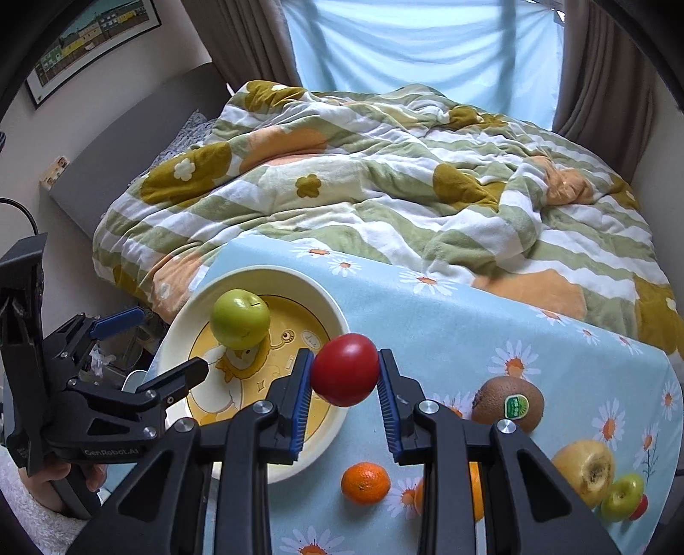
Can you tell how far the kiwi at column 508, row 404 is from the camera? Use a full sentence. In camera coordinates, the kiwi at column 508, row 404 has a depth of 147 mm.
Depth of the daisy-print cloth at column 428, row 325 from the viewer? Use a full sentence. The estimated depth of the daisy-print cloth at column 428, row 325 from the camera is 227 mm.
closer to camera: the mandarin at column 366, row 483 or the surface at column 212, row 247? Use a full sentence. Of the mandarin at column 366, row 483 and the surface at column 212, row 247, the lower depth value goes to the mandarin at column 366, row 483.
Estimate the true distance between the mandarin at column 366, row 483 and the surface at column 344, row 242. Use a full sentence. The distance from the mandarin at column 366, row 483 to the surface at column 344, row 242 is 386 mm.
how far apart the kiwi at column 508, row 404 and the daisy-print cloth at column 428, row 325
Use a full sentence. The 3D distance between the kiwi at column 508, row 404 and the daisy-print cloth at column 428, row 325 comes to 103 mm.
the surface at column 219, row 273 further than 530 mm from cam Nope
Guess how far the surface at column 344, row 242 is from the lens. Use a full sentence. The distance between the camera and the surface at column 344, row 242 comes out to 462 mm.
